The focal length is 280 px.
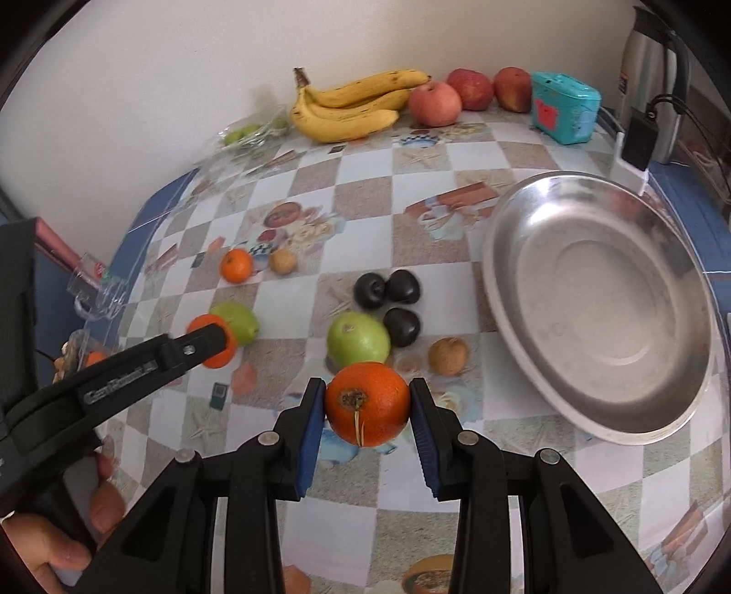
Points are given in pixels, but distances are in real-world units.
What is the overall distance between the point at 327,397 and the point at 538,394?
14.0cm

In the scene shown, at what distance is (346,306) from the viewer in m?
0.227

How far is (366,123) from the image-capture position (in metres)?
0.318

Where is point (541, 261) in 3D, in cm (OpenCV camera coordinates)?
(14.4, -4.3, 19.2)

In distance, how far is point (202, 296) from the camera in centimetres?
29.0

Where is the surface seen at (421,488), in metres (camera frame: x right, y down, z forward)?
(0.037, 0.110, 0.151)

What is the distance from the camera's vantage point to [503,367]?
0.170 m

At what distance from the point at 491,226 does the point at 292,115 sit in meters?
0.361

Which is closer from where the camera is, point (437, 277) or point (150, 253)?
point (437, 277)

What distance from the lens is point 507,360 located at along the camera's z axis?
0.171 m

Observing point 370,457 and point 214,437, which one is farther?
point 214,437

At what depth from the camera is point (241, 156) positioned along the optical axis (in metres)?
0.451

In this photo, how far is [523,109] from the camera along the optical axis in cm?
28.6

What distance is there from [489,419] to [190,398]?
0.263 metres

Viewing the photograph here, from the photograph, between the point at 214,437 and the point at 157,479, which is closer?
the point at 157,479

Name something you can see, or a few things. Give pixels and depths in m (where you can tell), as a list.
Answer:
- big green apple (359, 338): 0.159 m
- small brown fruit (448, 357): 0.163 m
- wide shallow steel dish (594, 411)
- brown stem scar (351, 398): 0.101 m

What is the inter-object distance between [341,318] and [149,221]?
0.619m

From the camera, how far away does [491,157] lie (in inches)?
10.18
